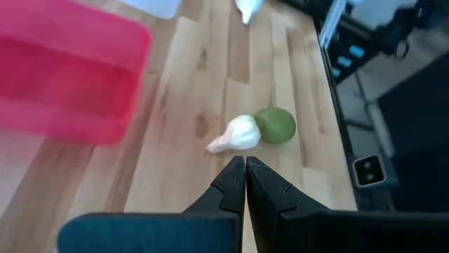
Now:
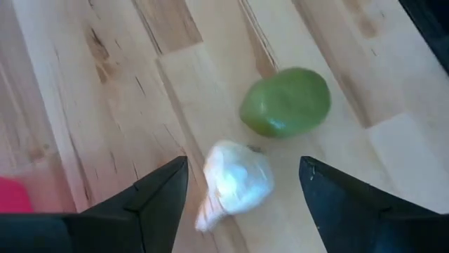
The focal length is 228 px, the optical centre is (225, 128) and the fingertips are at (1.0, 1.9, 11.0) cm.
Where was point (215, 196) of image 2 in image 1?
[230, 131]
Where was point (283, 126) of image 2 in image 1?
[272, 128]
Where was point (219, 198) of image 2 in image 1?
[232, 132]
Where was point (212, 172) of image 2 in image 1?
[234, 121]
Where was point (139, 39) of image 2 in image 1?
[222, 67]
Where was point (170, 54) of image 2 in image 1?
[232, 80]
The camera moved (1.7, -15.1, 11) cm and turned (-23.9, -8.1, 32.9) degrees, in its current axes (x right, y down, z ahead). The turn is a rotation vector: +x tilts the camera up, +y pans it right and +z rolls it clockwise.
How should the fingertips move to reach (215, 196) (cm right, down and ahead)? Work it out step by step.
Match in image 1: (230, 131)
Lens distortion: small
With the camera's turn undone = (230, 131) rotated by (23.9, 8.1, -32.9) degrees = (235, 22)
Parallax in y = 22 - 196 = -174 px
Pixels from centre = 22 - 128 = -106 px
Depth = (focal length * move down - pixels from centre * move ahead) / parallax = (228 * (-15.1) - (-106) * 11) / (-174) = (-3442.8 - (-1166)) / (-174) = -2276.8 / (-174) = 13.1 cm
Right of the camera = (x - centre x) * depth / focal length = (215 - 225) * 13.1 / 228 = -0.6 cm
Down from the camera = (y - centre y) * depth / focal length = (196 - 128) * 13.1 / 228 = 3.9 cm
From the fingertips = (right, down, depth) - fingertips = (-0.6, 3.9, 13.1) - (1.0, 1.9, 11.0) = (-1.6, 2.0, 2.1) cm
Would closing now pinch that exact spot? no
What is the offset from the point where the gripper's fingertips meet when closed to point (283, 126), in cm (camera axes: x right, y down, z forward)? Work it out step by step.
Match in image 1: (272, 128)
Lens distortion: small
With the camera's turn undone = (272, 128) rotated by (23.9, 8.1, -32.9) degrees = (275, -11)
Parallax in y = -11 - 126 = -137 px
Pixels from centre = -11 - 128 = -139 px
Depth = (focal length * move down - pixels from centre * move ahead) / parallax = (228 * (-15.1) - (-139) * 11) / (-137) = (-3442.8 - (-1529)) / (-137) = -1913.8 / (-137) = 14.0 cm
Right of the camera = (x - centre x) * depth / focal length = (283 - 225) * 14.0 / 228 = 3.6 cm
Down from the camera = (y - centre y) * depth / focal length = (126 - 128) * 14.0 / 228 = -0.1 cm
From the fingertips = (right, down, depth) - fingertips = (3.6, -0.1, 14.0) - (1.0, 1.9, 11.0) = (2.6, -2.0, 3.0) cm
Would closing now pinch that exact spot? no
